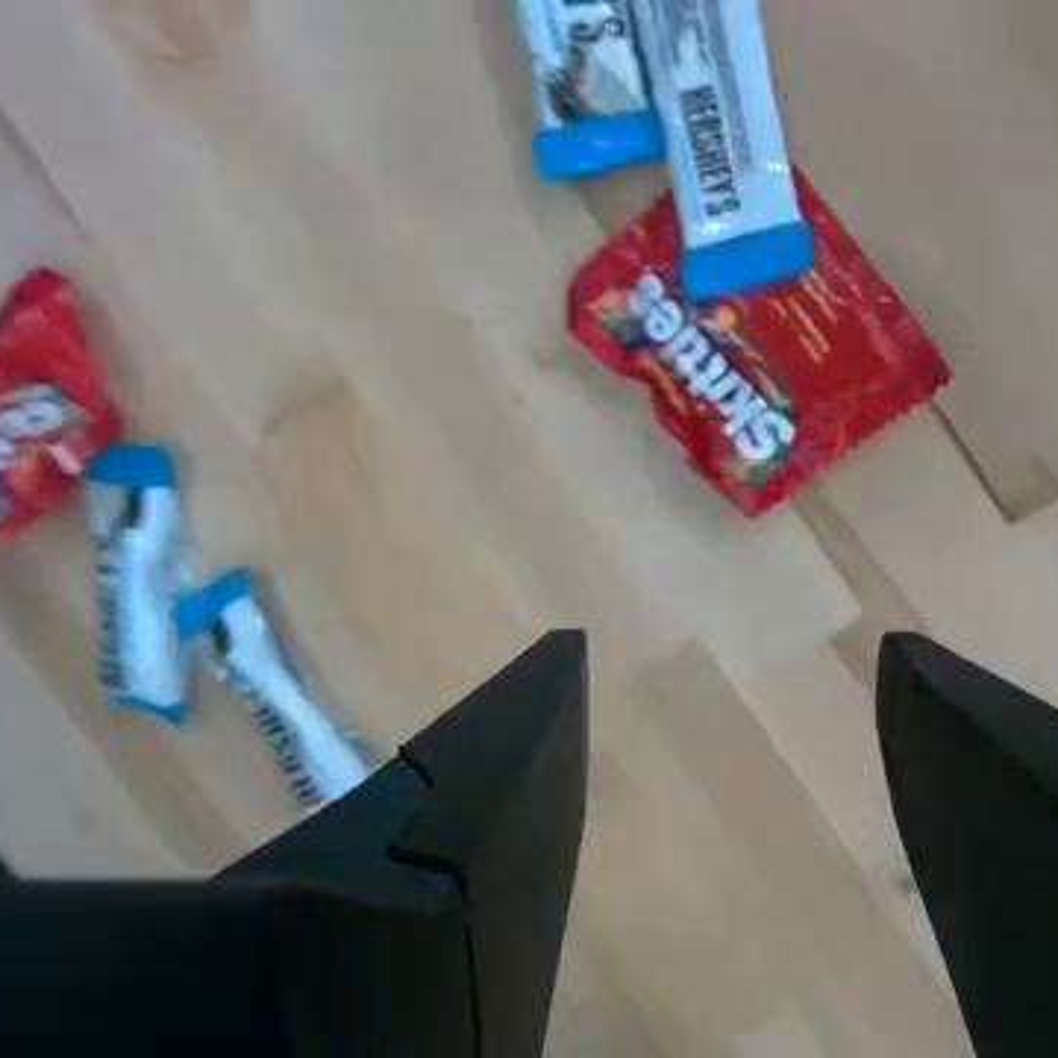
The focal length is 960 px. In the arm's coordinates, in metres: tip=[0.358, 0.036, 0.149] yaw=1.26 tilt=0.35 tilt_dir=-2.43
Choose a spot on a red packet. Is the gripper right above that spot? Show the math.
Red packet: at (759, 339)
Going straight down, the gripper lands at: (882, 493)
Gap right in the image ≈ -0.032 m
Gap up in the image ≈ 0.040 m
Image right, in the arm's axes = (cos(yaw), sin(yaw)) = (cos(1.26), sin(1.26)) = (0.306, 0.952)
Image up, in the arm's axes = (-sin(yaw), cos(yaw)) = (-0.952, 0.306)
Move = gap right × image right + gap up × image up = -0.032 × (0.306, 0.952) + 0.040 × (-0.952, 0.306) = (-0.048, -0.018) m
New position = tip + move = (0.358, 0.036) + (-0.048, -0.018) = (0.310, 0.018) m
Length of the move = √((-0.048)² + (-0.018)²) = 0.051 m
Lined up (within 0.02 m)? 0.051 ≥ 0.02, so no
